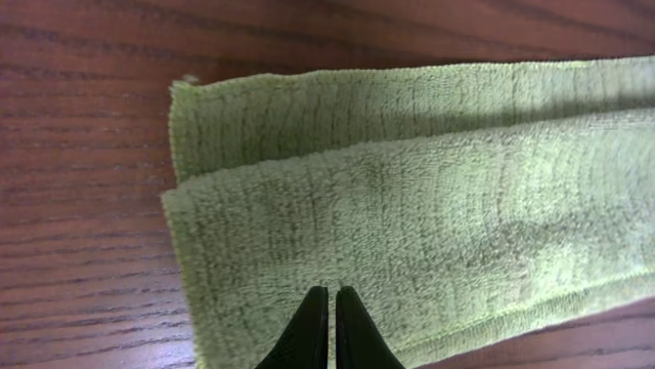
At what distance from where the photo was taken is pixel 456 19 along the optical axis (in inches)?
5.95

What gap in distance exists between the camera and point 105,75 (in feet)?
0.39

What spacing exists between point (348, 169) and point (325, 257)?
0.03m

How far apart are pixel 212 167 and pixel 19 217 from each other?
0.219 ft

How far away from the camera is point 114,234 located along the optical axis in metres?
0.12

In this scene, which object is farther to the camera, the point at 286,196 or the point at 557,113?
the point at 557,113

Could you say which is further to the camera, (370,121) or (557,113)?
(557,113)

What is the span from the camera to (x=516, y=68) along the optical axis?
152 mm

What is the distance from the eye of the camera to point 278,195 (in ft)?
0.39

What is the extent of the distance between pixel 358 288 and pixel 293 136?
65 millimetres

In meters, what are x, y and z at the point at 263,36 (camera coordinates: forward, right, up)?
(0.131, -0.026, 0.059)

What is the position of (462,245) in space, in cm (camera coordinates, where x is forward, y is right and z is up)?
(14.2, 5.7, -2.6)

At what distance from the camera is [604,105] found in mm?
165

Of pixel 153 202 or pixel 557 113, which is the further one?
pixel 557 113

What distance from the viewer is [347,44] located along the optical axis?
5.49 inches

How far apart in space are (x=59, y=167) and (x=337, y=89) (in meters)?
0.10

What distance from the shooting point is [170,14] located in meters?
0.12

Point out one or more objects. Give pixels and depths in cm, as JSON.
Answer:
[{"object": "cloth", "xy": [409, 206], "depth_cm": 13.4}]
